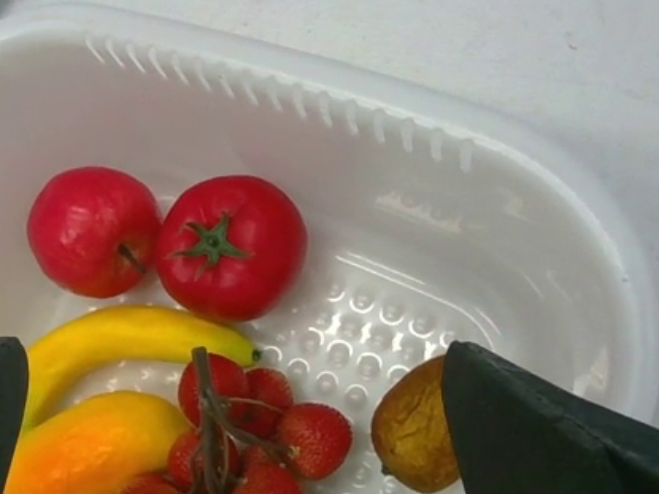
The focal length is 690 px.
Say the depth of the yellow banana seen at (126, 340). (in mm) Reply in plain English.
Approximately 386mm.
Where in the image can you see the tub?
(531, 204)
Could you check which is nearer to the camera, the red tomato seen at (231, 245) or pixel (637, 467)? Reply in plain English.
Pixel (637, 467), by the look of it.
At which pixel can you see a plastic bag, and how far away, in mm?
No plastic bag in view, so I can't say.
